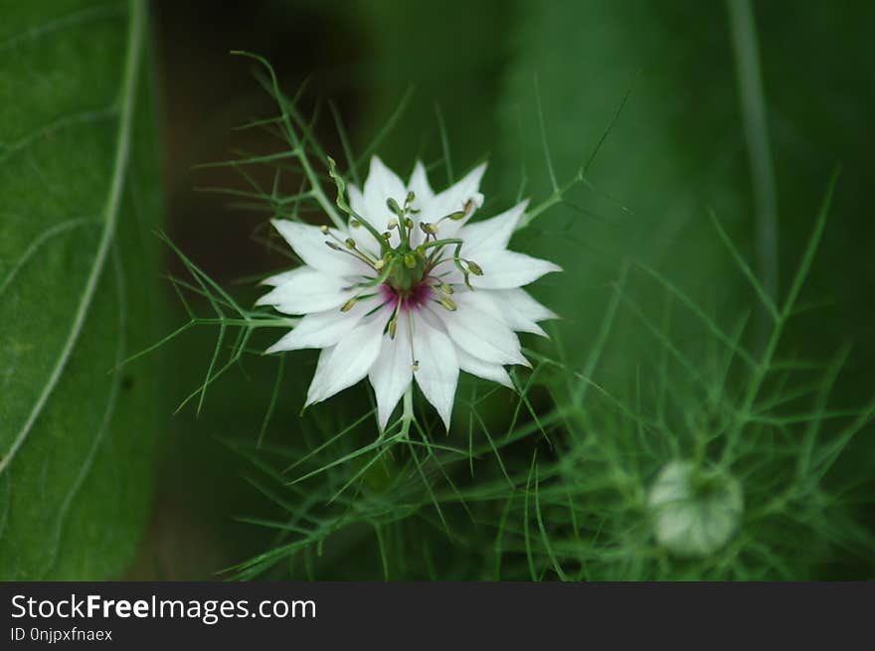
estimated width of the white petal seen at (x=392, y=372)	0.5 cm
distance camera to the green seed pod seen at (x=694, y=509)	22.5 cm
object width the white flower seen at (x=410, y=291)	3.9 cm
